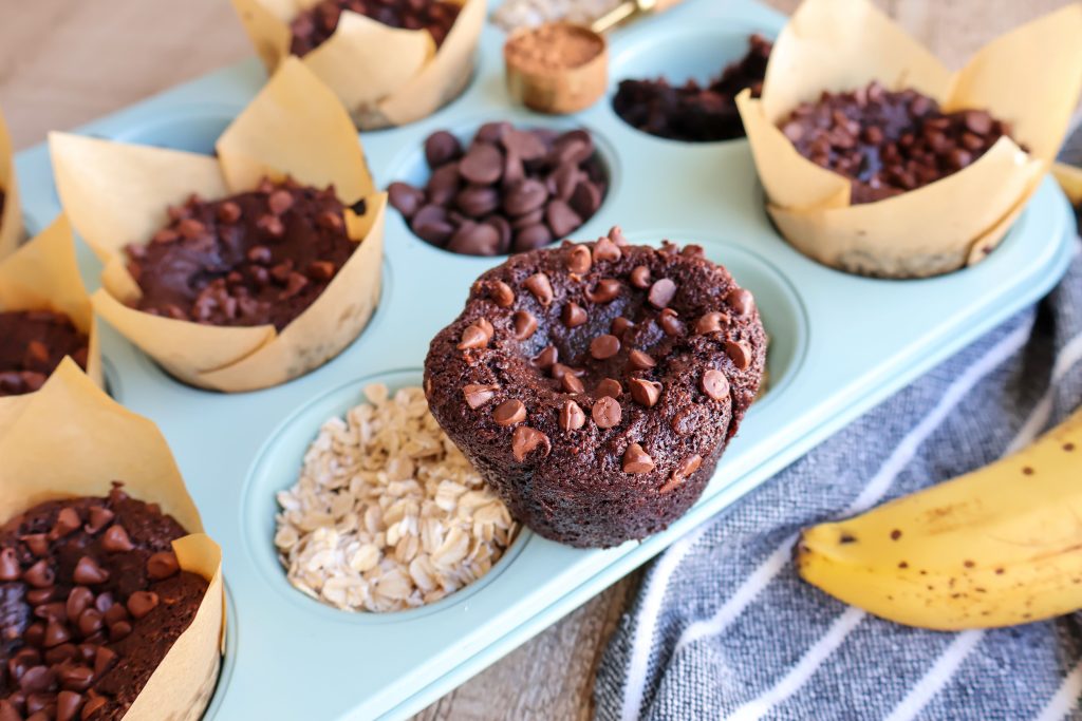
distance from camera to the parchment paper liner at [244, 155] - 37.0 cm.
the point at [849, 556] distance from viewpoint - 30.9 cm.
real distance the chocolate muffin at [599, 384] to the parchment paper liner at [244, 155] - 14.9 cm.
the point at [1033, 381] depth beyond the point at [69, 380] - 7.2 cm.
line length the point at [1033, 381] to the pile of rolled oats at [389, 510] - 18.7 cm.
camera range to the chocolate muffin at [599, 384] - 27.8 cm.
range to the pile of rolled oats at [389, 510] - 30.6 cm.
